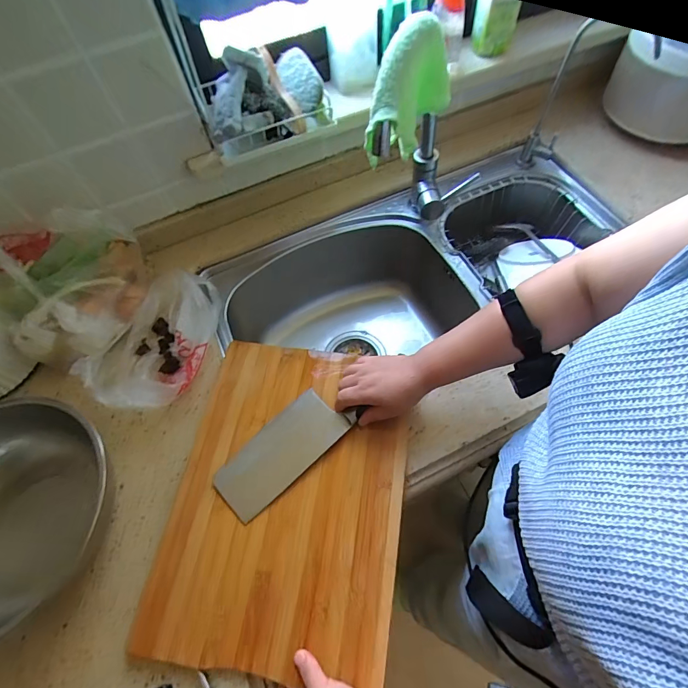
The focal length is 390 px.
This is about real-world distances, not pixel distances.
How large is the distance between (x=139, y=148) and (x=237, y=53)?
205 mm

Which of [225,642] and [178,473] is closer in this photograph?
[225,642]

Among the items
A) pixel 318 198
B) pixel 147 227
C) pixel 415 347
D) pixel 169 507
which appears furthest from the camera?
pixel 415 347

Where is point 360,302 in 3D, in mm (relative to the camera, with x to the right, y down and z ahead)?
(38, -96, 900)

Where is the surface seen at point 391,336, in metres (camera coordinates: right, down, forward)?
(0.110, -0.016, 0.893)

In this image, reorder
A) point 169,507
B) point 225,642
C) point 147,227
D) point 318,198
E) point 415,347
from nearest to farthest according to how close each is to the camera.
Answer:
point 225,642 → point 169,507 → point 147,227 → point 318,198 → point 415,347

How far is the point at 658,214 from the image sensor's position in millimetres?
340

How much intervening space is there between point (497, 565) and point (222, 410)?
15.65 inches

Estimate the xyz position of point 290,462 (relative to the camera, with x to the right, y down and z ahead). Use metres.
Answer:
(-0.070, 0.156, 0.508)

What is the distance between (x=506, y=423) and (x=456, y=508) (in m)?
0.566

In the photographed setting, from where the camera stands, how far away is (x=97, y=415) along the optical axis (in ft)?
1.910

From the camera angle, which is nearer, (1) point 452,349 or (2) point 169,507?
(1) point 452,349

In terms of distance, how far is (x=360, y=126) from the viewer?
709 millimetres

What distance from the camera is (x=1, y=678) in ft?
1.454

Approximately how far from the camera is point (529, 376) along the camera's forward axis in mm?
454

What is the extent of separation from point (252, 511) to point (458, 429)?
0.291 m

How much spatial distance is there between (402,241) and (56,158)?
22.52 inches

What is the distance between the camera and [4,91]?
1.615 feet

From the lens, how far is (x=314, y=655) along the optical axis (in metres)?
0.413

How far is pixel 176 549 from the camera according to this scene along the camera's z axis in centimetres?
48.7

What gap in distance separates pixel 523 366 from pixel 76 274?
0.605m

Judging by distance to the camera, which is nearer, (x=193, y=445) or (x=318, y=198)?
(x=193, y=445)

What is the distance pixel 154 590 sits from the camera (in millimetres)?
466
